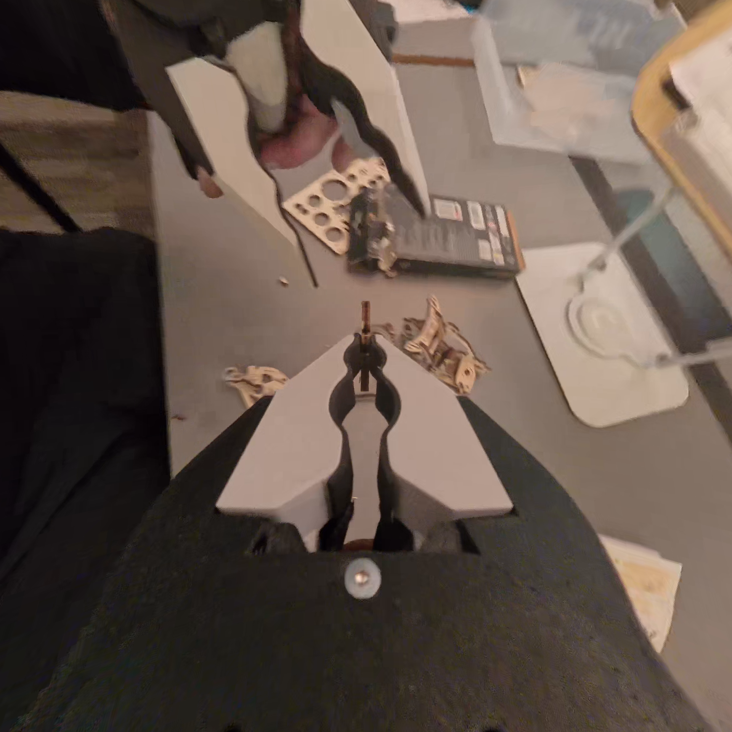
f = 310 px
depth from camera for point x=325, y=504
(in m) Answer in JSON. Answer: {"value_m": 0.070}
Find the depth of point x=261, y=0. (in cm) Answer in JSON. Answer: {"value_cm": 12.8}
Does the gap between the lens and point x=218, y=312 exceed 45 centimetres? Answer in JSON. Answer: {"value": false}
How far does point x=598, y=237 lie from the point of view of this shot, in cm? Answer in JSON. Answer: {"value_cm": 42.5}
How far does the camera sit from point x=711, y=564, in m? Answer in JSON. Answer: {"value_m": 0.301}
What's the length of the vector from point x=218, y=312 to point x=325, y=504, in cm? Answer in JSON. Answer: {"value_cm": 28.1}
